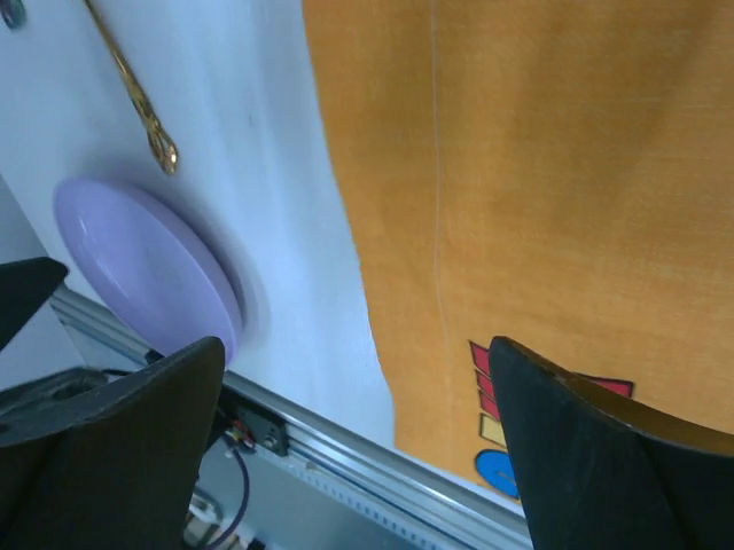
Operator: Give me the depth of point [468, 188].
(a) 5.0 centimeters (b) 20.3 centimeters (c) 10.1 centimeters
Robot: (b)
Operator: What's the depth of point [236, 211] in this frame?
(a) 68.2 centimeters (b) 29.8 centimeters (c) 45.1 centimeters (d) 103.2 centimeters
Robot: (b)
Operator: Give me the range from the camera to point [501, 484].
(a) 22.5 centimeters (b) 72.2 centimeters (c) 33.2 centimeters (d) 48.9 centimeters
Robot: (c)
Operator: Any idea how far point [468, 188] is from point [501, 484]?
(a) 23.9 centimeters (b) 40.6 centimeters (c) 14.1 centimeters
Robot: (a)
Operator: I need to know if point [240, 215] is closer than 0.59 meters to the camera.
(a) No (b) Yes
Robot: (b)
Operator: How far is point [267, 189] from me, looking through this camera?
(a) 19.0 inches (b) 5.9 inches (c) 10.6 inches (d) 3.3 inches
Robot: (c)
